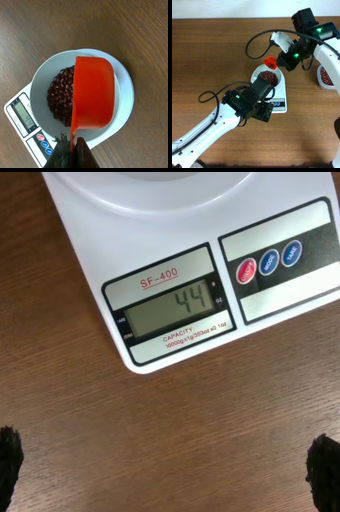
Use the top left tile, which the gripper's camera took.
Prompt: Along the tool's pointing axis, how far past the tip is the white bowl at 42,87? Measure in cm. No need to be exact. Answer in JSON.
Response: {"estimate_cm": 14}

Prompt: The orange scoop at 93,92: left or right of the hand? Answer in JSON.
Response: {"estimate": "right"}

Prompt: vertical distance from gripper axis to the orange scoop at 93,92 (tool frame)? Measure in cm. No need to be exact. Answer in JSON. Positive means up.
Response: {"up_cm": 3}

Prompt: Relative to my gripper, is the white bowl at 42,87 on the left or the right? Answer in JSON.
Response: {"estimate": "left"}

